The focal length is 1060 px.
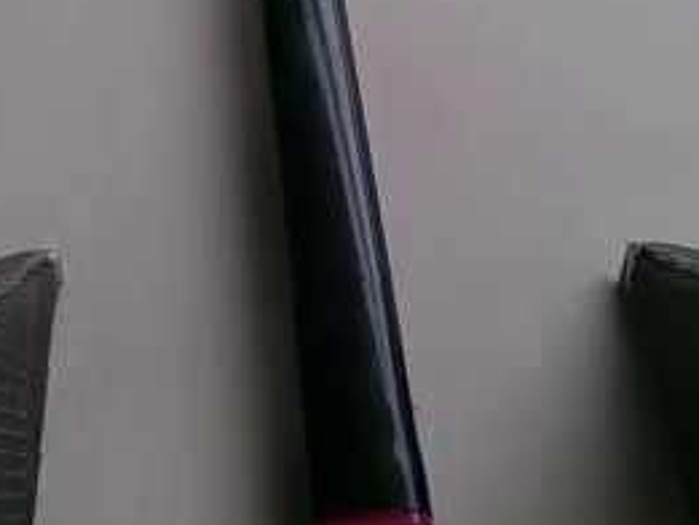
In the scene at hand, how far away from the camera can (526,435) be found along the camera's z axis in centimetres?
10.1

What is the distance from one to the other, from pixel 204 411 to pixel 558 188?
0.042 metres

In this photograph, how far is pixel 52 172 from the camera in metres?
0.110

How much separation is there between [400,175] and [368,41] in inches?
0.66

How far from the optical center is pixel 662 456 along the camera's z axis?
0.100m

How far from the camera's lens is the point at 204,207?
10.9 cm

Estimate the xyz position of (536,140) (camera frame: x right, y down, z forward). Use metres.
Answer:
(0.019, -0.013, 0.112)

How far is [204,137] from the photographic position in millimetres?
112

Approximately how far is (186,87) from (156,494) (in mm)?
44

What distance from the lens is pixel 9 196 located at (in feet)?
0.357

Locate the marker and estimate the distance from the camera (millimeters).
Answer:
(338, 212), 96 millimeters

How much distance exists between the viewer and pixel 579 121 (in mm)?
113

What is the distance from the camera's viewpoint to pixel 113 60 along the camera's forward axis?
11.6 centimetres

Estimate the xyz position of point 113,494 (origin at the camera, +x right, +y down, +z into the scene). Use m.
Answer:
(-0.022, 0.021, 0.096)

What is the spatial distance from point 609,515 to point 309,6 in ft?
0.182
